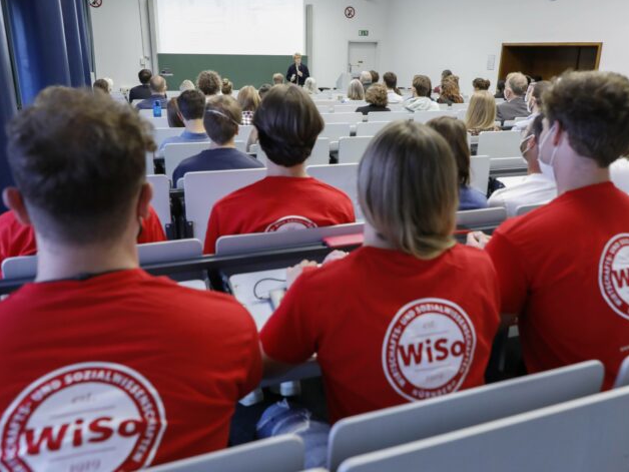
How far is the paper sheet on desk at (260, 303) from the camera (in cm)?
146.1
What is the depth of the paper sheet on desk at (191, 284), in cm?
145.8
